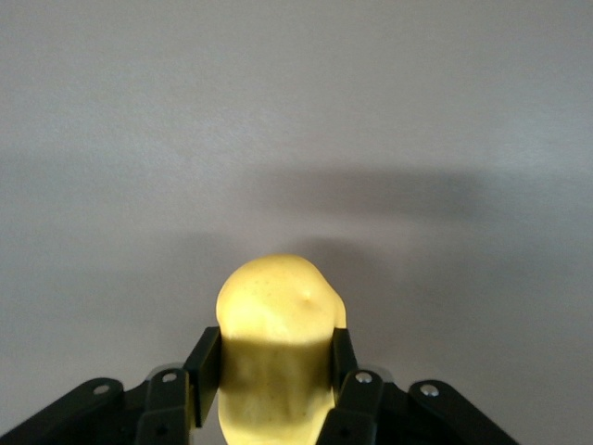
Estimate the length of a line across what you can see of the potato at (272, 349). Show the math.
Real size ≈ 4.3 cm
Edges: (222, 349), (330, 349)
Size in pixels = 330 − 222 = 108 px
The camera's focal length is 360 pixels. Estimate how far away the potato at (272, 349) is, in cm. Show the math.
Distance = focal length × real size / size in pixels = 360 × 4.3 / 108 = 14.3 cm
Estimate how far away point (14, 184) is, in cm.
22.2
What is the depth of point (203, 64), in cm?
20.4
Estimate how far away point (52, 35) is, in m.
0.206
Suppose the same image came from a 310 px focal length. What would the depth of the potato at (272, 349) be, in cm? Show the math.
Distance = focal length × real size / size in pixels = 310 × 4.3 / 108 = 12.3 cm
